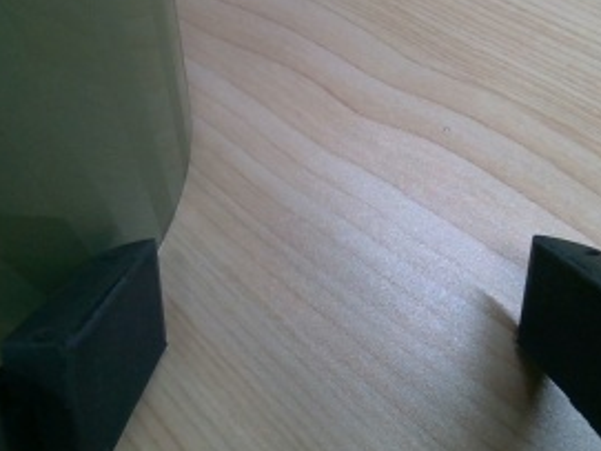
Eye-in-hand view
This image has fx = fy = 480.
The distance between the camera and point <575, 121> comes out to one hundred thirty-one millimetres.
The real-world distance between point <415, 263> and point <542, 245> is approximately thirty-two millimetres.
In the depth comparison of point <360, 198> and point <542, 245>, the closer one is point <542, 245>.
The vector from point <360, 198> to point <231, 341> has a length of forty-six millimetres.
Of point <72, 107> and point <415, 263>, the one farther from the camera is point <415, 263>.
The camera sees point <564, 449> at a depth of ninety-one millimetres.
Point <231, 341> appears at a camera distance of one hundred two millimetres.
